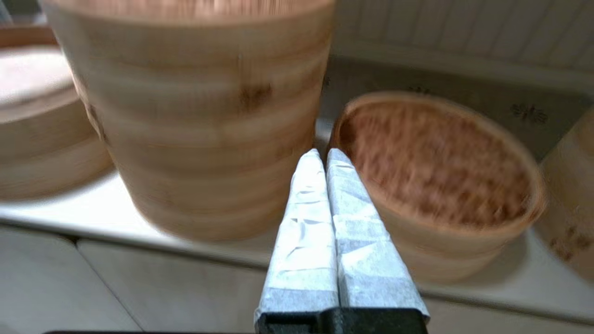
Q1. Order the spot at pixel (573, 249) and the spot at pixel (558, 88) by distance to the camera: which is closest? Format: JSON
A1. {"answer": "spot at pixel (573, 249)"}

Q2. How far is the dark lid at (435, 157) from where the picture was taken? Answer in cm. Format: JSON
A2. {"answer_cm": 39.7}

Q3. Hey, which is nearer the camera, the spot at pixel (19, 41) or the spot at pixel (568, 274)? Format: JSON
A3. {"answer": "spot at pixel (568, 274)"}

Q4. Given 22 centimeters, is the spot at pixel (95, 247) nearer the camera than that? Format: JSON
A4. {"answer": false}

